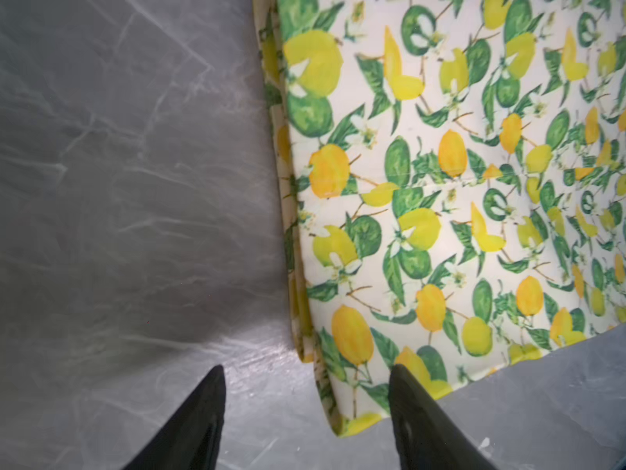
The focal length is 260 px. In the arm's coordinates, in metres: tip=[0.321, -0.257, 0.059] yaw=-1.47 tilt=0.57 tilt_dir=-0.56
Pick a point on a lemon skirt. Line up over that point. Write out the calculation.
Lemon skirt: pixel (471, 124)
Going straight down, the gripper lands at: (276, 335)
Error right in the image: about 0.109 m
Error up in the image: about 0.106 m
Image right, in the arm's axes = (cos(yaw), sin(yaw)) = (cos(-1.47), sin(-1.47)) = (0.101, -0.995)
Image up, in the arm's axes = (-sin(yaw), cos(yaw)) = (0.995, 0.101)
Move = error right * image right + error up * image up = 0.109 * (0.101, -0.995) + 0.106 * (0.995, 0.101) = (0.116, -0.098) m
Goal = tip + move = (0.321, -0.257) + (0.116, -0.098) = (0.437, -0.355) m
Distance to move = sqrt(0.116^2 + (-0.098)^2) = 0.152 m
Lined up already (within 0.02 m)? 0.152 >= 0.02, so no
